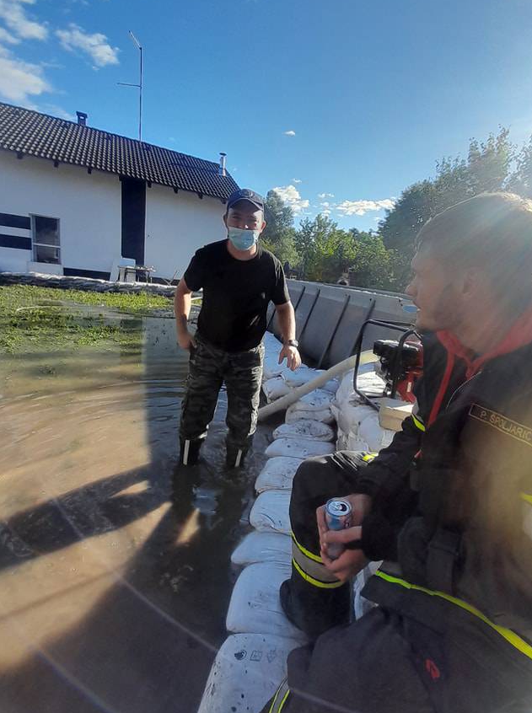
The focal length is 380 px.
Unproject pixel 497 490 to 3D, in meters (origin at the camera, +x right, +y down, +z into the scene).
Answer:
(0.47, 0.27, 0.77)

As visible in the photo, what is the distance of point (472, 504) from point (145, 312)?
30.0ft

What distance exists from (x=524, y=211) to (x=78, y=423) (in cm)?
337

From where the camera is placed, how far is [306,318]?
658 cm

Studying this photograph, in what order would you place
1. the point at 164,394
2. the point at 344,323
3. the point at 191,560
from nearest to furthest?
the point at 191,560 < the point at 164,394 < the point at 344,323

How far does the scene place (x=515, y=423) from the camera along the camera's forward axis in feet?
2.48

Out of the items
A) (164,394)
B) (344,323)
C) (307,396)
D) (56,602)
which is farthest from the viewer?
(344,323)

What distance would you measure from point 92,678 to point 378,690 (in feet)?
3.74

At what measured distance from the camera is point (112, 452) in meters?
2.87

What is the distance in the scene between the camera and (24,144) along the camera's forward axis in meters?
13.1

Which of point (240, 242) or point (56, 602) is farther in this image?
point (240, 242)

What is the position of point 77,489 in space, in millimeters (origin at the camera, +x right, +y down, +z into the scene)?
(-1158, 817, 2402)

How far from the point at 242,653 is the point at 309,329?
5427mm

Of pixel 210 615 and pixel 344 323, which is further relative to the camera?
pixel 344 323

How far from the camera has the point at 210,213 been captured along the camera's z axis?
1626 centimetres

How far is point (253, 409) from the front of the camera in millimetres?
2668

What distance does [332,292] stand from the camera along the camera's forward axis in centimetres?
602

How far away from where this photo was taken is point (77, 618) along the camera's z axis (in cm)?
158

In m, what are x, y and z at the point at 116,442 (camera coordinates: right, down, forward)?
(-1.16, 0.67, 3.03)

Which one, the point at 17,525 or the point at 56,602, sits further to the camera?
the point at 17,525

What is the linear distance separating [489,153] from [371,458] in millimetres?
22246

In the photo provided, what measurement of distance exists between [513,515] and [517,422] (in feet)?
0.60

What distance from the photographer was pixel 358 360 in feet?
9.30
